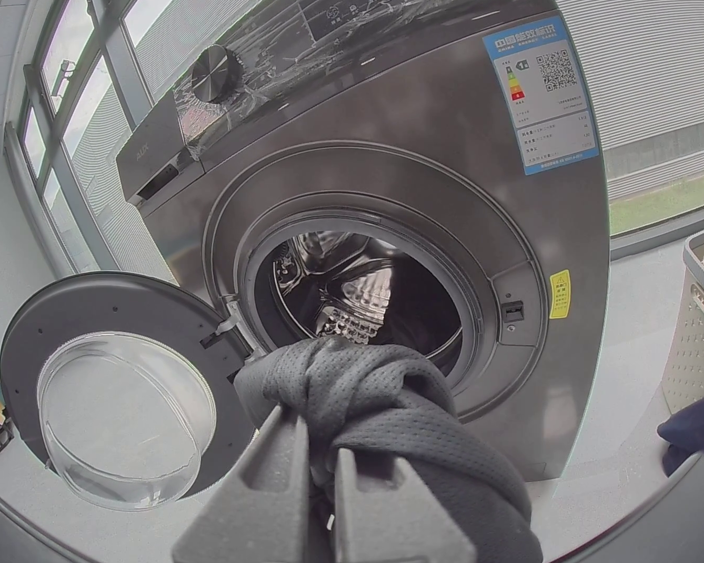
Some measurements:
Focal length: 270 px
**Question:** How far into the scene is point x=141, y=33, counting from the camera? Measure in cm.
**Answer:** roughly 81.6 centimetres

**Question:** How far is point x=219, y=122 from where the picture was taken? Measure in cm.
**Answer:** roughly 23.1 centimetres

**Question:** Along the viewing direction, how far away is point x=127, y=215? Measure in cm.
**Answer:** roughly 154.0 centimetres

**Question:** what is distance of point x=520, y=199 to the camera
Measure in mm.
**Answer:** roughly 203 millimetres

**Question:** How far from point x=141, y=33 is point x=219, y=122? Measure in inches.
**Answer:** roughly 63.4 inches

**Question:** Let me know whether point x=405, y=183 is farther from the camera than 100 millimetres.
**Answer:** yes

